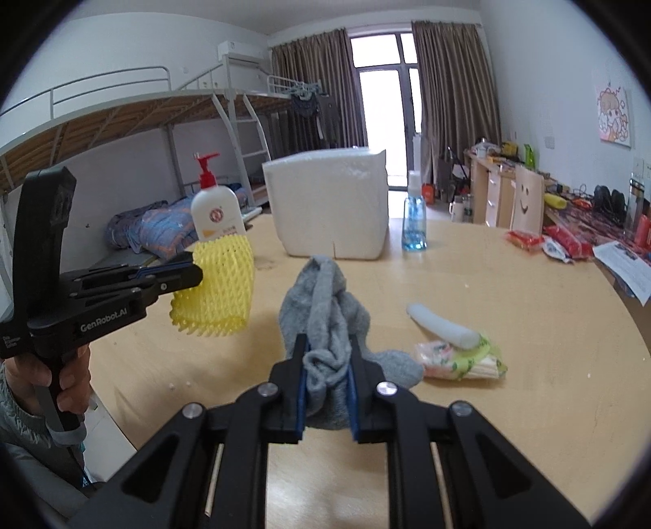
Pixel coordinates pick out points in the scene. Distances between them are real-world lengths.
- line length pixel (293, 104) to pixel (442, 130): 1.94 m
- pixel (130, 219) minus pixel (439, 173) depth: -1.23 m
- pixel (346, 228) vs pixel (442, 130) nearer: pixel (346, 228)
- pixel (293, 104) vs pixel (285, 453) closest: pixel (285, 453)
